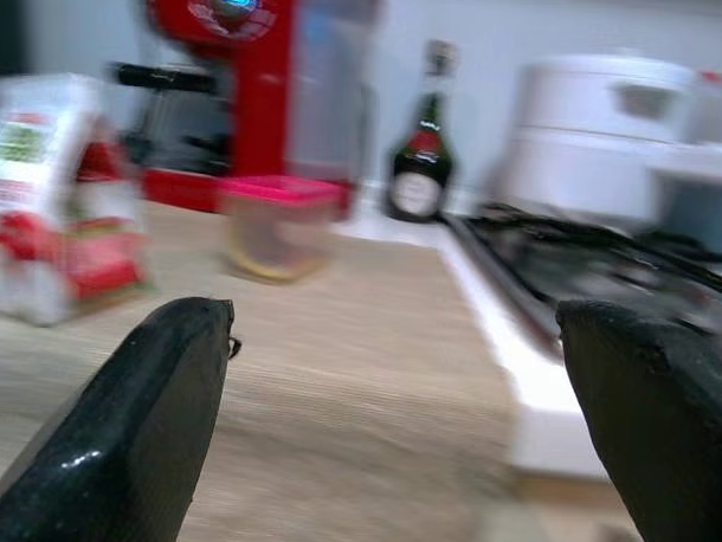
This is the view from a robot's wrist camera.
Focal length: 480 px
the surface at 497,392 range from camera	216 mm
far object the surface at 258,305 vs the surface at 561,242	The surface at 561,242
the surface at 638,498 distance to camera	76 mm
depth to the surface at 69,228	222 mm
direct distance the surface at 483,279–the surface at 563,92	259 mm
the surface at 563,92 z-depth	509 mm
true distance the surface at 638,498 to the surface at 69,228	239 mm
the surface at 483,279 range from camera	391 mm
